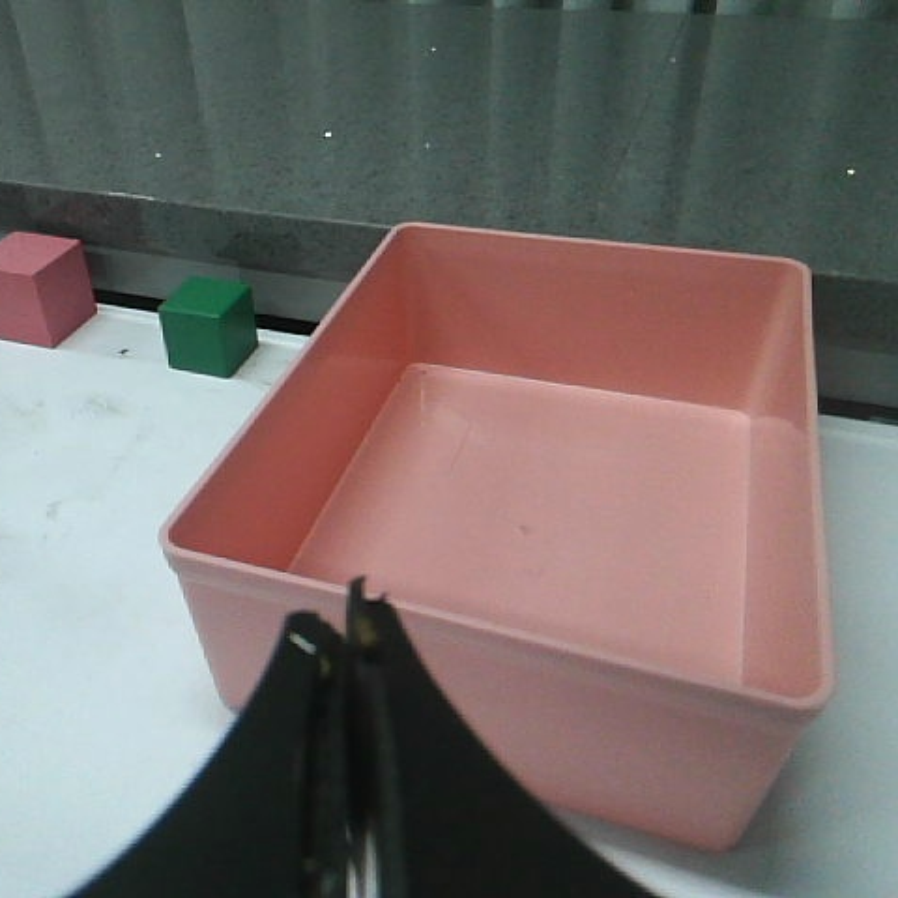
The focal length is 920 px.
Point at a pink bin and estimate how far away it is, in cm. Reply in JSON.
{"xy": [519, 702], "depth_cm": 33.4}
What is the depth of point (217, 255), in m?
0.666
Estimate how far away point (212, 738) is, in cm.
40.8
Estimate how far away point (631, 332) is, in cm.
56.4
